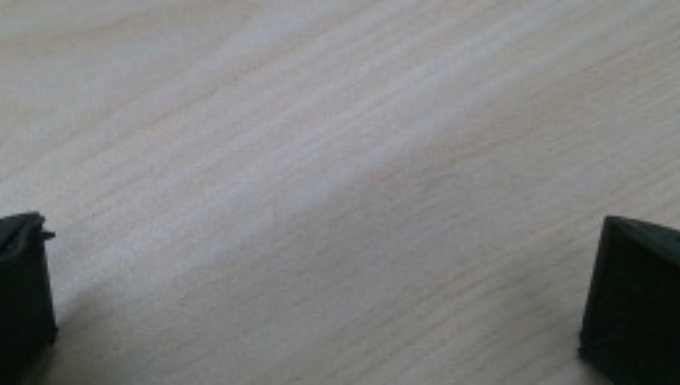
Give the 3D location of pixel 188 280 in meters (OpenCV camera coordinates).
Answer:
(-0.027, 0.016, 0.098)

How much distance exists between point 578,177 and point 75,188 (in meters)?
0.10

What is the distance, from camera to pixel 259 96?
119mm

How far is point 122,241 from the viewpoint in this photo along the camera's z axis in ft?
0.33

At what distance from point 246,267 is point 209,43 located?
54 mm

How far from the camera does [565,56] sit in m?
0.13

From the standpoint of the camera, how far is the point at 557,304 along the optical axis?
10.5 centimetres

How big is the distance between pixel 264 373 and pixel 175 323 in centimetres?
1.8

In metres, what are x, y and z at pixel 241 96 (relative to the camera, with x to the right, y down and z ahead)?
(-0.021, -0.020, 0.119)

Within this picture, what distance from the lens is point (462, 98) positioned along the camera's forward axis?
0.410 feet

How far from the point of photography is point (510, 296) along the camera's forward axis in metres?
0.10

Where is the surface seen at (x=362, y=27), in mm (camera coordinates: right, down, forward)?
(5, -37, 132)

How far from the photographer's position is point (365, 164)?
0.11 meters

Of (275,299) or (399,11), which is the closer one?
(275,299)

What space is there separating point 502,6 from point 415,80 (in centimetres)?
3.2

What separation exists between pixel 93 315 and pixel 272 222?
3.6cm

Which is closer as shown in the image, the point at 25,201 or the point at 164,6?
the point at 25,201

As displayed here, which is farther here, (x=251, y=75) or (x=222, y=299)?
(x=251, y=75)

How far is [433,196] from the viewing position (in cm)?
11.3

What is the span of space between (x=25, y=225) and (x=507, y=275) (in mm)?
81

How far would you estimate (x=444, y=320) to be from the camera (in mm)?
101
